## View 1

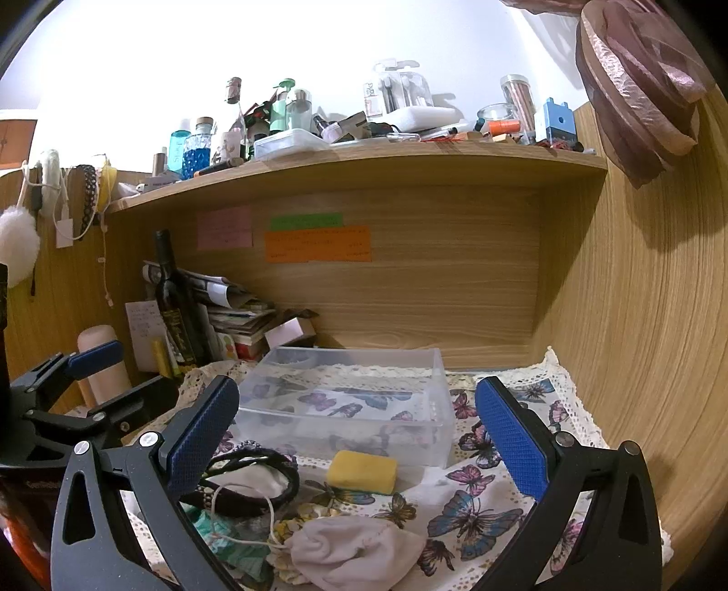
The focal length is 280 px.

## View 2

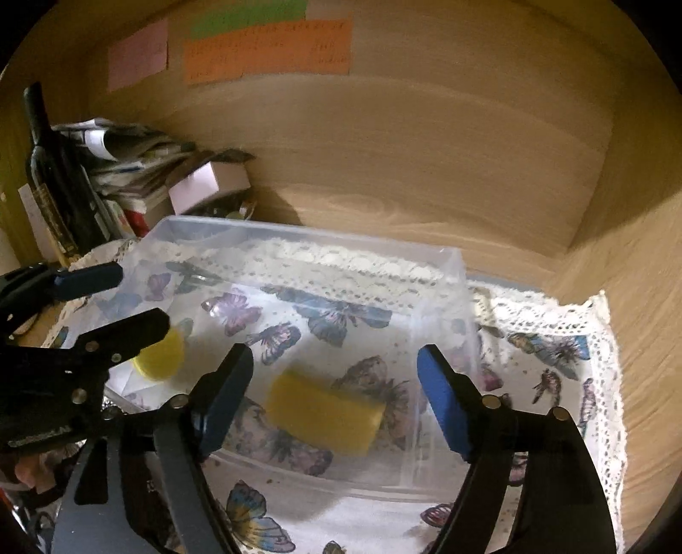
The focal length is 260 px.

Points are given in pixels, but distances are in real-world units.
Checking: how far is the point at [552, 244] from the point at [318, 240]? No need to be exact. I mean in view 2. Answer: 30 cm
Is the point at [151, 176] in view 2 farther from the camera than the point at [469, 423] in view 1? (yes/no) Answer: no
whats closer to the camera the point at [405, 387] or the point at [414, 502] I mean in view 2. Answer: the point at [414, 502]
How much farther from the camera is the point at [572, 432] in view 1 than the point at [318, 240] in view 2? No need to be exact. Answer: 7 cm
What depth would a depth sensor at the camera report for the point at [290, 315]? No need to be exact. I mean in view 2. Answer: 22 cm
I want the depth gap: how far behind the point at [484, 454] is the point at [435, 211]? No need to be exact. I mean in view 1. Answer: 18 cm
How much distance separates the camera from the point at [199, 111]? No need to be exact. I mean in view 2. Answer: 24 cm
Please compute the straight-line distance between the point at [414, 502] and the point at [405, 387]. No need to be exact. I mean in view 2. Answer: 9 cm
